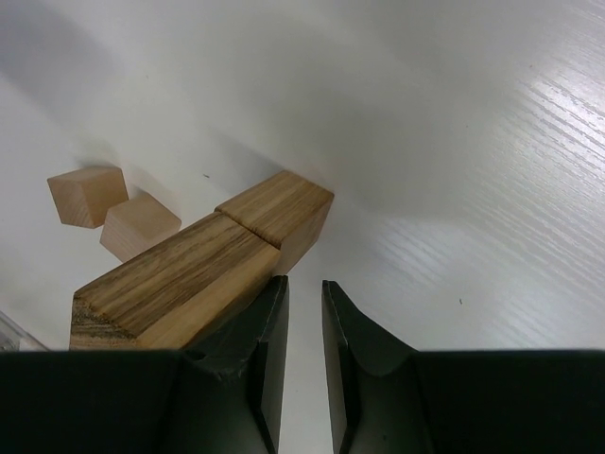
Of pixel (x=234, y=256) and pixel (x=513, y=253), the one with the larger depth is pixel (x=513, y=253).
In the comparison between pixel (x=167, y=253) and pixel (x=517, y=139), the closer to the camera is pixel (x=167, y=253).
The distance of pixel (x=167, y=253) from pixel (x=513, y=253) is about 140 mm.
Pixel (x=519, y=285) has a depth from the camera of 164 mm.
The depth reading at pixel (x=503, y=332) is 176 mm.
